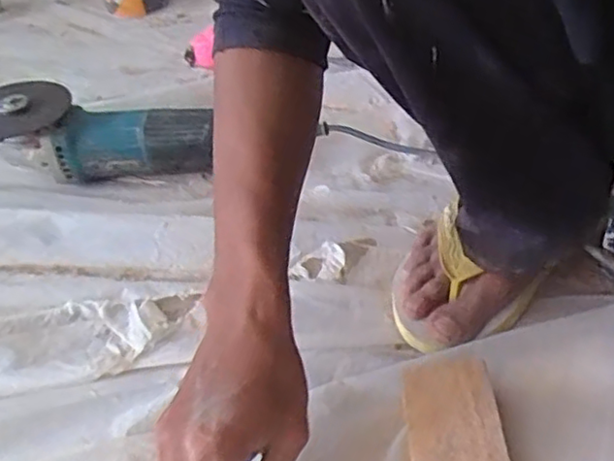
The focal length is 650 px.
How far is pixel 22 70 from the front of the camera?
898 millimetres

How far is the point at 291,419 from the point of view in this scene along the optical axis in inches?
13.50

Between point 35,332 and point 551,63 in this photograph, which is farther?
point 35,332

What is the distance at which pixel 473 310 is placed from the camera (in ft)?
1.474

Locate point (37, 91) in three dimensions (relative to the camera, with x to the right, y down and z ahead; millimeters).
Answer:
(-265, -137, 660)

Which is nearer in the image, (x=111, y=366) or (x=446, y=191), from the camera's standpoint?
(x=111, y=366)

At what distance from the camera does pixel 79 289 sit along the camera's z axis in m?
0.551

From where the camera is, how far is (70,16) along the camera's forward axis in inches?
41.99

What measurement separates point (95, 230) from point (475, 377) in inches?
14.01

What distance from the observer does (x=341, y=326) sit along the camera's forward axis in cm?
48.7

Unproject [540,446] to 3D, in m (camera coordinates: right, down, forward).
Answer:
(0.139, 0.129, 0.378)

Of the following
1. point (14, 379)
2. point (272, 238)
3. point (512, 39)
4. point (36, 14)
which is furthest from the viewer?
point (36, 14)

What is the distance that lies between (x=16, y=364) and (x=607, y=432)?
0.411 m

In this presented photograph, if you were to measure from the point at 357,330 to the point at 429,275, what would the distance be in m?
0.068

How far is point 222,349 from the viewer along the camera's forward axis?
0.343 meters

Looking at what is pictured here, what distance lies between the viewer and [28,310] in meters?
0.537

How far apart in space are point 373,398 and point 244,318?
0.425 feet

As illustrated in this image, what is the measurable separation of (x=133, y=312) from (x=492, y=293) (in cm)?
27.6

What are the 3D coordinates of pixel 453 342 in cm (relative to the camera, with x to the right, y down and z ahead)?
(10.1, 7.7, 44.2)

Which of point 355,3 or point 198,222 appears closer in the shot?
point 355,3

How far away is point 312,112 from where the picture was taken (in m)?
0.434

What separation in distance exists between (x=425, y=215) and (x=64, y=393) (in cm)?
32.1

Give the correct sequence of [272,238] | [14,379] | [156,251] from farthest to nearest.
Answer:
[156,251] → [14,379] → [272,238]
